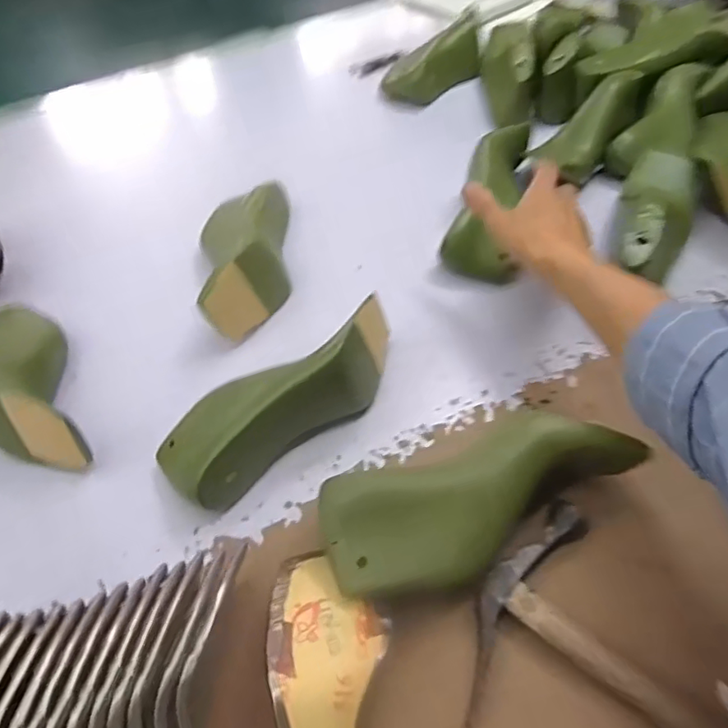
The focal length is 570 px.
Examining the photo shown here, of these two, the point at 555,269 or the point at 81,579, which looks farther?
the point at 81,579

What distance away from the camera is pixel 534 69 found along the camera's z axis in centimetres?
75.9

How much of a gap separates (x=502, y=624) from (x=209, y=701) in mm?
186

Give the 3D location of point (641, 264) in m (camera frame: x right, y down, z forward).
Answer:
(0.250, -0.090, 0.511)

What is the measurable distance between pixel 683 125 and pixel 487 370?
445 millimetres

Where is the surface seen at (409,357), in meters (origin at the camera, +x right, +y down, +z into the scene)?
(0.043, -0.006, 0.538)

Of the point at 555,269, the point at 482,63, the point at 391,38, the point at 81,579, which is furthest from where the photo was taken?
the point at 391,38

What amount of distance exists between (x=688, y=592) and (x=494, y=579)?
13.4 centimetres

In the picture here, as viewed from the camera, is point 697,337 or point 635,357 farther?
point 635,357

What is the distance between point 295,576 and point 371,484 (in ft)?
0.270

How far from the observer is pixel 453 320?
1.859 ft

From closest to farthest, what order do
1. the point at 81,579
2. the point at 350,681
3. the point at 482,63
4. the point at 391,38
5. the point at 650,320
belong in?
the point at 350,681
the point at 650,320
the point at 81,579
the point at 482,63
the point at 391,38

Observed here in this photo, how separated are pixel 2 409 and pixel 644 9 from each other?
3.310 ft

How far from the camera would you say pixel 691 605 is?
37.5 centimetres

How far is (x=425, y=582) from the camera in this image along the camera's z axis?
0.361 meters

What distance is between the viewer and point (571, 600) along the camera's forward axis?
1.262 feet

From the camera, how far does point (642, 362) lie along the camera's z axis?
354 mm

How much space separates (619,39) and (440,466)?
82.1 cm

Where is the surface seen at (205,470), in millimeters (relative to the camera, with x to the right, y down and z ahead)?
(-114, 76, 407)

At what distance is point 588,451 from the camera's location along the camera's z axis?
1.279 feet

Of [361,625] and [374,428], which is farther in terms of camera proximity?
[374,428]

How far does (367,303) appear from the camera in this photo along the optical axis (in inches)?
19.29

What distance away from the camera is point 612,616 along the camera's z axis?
0.372 m
